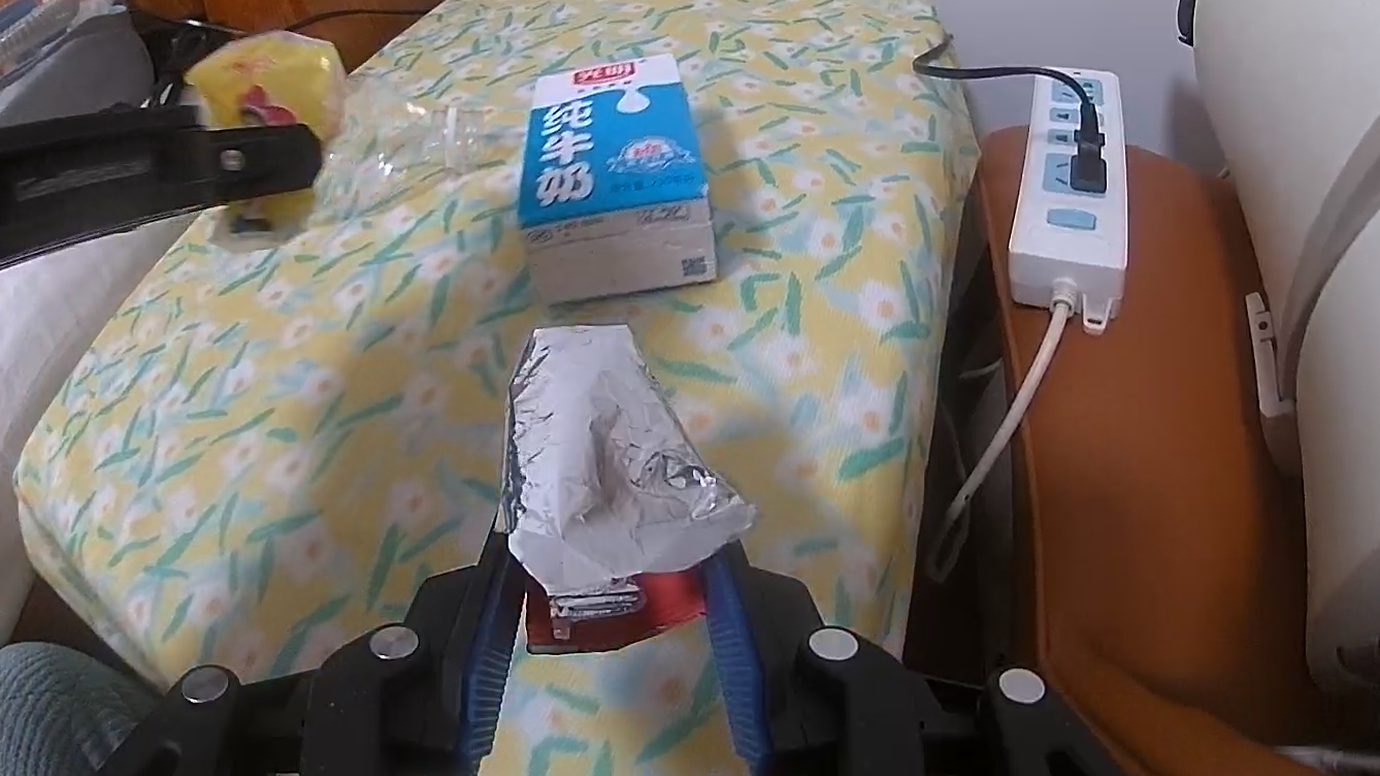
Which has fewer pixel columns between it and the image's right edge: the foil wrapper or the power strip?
the power strip
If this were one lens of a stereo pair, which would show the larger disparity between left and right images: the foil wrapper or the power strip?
the foil wrapper
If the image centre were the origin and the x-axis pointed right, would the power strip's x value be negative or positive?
positive
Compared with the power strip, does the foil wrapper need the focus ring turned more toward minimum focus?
yes
